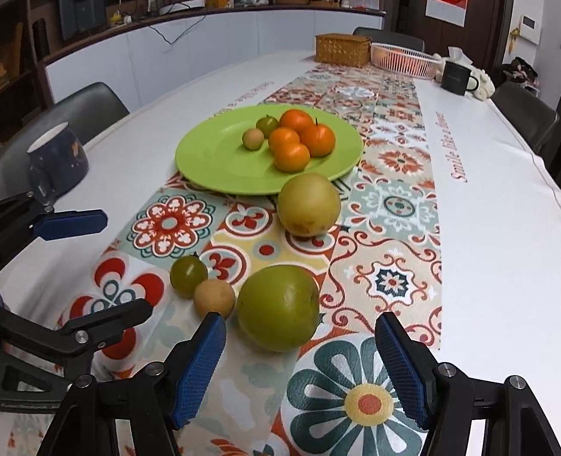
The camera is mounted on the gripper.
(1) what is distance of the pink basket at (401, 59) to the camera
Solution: 649 mm
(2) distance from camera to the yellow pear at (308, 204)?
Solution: 189 mm
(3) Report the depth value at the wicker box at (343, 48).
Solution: 683 mm
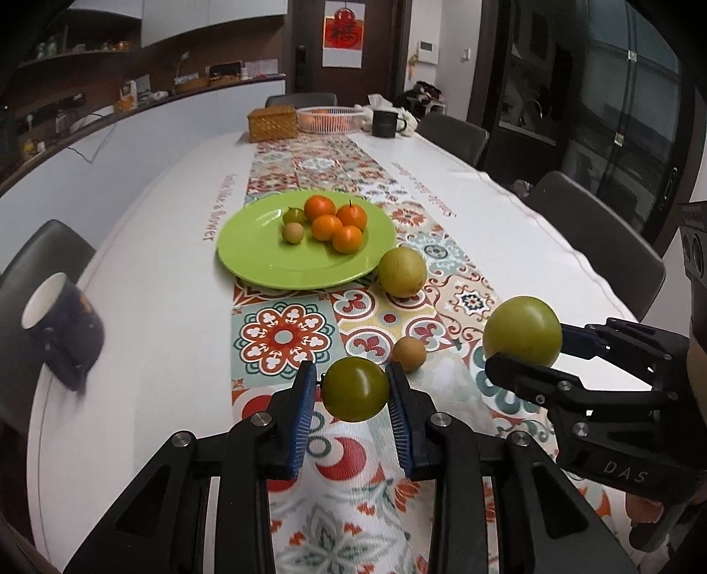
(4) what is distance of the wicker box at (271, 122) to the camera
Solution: 696 mm
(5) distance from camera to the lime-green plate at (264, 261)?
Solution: 297 mm
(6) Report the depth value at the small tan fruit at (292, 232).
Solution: 311 mm
